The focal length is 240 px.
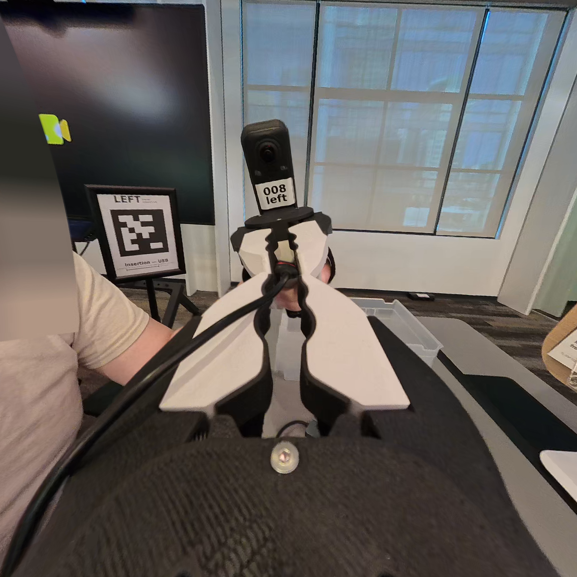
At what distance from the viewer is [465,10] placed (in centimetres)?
222.2

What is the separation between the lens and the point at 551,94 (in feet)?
7.612

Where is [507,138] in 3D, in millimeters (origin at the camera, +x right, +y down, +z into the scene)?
(2296, -1569, 2536)

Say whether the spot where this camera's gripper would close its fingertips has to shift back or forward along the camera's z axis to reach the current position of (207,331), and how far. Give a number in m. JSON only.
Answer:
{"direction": "back", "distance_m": 0.061}

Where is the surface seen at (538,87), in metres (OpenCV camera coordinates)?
(2.465, -1.979, 2.385)

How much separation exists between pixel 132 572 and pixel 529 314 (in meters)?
3.774

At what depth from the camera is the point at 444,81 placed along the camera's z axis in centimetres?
240.5

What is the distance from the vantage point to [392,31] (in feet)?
7.516

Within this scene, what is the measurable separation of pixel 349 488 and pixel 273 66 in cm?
326.3

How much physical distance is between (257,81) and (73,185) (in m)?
2.082

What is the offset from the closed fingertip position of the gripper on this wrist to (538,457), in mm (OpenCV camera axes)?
(358, 248, 200)

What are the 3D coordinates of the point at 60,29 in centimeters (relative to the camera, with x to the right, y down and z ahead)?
(-105.1, -119.0, 111.4)

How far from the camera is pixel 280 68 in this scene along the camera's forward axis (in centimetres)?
241.2

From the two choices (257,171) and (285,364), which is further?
(285,364)

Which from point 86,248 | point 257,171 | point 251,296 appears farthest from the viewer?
point 86,248

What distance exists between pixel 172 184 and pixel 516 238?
11.655ft

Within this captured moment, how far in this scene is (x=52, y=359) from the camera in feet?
0.930

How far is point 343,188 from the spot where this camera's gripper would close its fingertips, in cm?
292.5

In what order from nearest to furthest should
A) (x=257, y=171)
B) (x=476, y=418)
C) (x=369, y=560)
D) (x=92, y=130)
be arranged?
(x=369, y=560)
(x=257, y=171)
(x=476, y=418)
(x=92, y=130)

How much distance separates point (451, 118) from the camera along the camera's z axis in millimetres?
2505

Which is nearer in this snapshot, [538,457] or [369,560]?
[369,560]

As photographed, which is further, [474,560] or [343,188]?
[343,188]

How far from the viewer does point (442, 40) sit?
2.300m

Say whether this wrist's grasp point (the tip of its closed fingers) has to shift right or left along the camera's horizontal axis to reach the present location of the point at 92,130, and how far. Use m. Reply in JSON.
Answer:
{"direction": "left", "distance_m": 1.007}

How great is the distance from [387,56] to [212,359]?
11.053 ft

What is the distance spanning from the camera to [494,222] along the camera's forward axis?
110.27 inches

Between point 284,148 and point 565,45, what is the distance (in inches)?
150.24
